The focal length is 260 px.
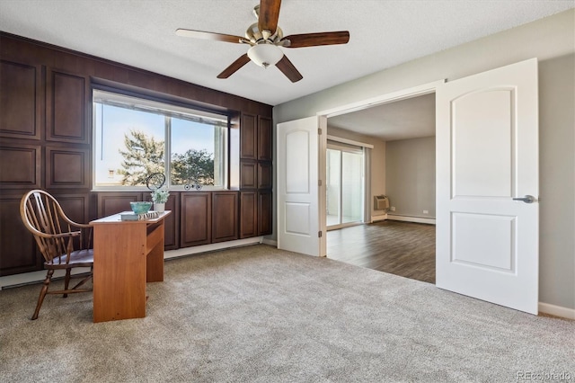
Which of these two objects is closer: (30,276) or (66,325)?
(66,325)

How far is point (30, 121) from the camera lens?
2.68 m

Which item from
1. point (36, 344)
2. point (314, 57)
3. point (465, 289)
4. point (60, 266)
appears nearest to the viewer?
point (36, 344)

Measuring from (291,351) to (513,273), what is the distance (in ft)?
6.69

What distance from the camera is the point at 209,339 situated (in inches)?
68.7

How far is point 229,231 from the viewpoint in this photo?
4340 mm

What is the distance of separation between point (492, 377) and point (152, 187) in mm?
3908

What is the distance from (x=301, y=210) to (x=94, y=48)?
10.8ft

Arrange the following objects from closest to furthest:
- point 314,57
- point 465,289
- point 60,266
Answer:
point 60,266, point 465,289, point 314,57

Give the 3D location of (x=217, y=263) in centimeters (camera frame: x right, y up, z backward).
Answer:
(-96, -99, -357)

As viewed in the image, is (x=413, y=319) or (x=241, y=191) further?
(x=241, y=191)

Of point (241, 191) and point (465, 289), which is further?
point (241, 191)

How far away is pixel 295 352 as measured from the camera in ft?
5.26

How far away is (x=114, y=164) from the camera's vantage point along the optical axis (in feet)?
11.4

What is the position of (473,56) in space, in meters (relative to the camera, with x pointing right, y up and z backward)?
(1.85, 1.35, -2.59)

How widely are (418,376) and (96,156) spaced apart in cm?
398

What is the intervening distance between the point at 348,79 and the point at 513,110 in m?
1.94

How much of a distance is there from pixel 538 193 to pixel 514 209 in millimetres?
205

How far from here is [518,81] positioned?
220cm

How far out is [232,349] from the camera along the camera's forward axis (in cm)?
164

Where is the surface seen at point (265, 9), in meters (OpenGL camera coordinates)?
(-0.14, 1.19, -1.70)

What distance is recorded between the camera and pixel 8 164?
2.58 metres

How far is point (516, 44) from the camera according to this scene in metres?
2.35
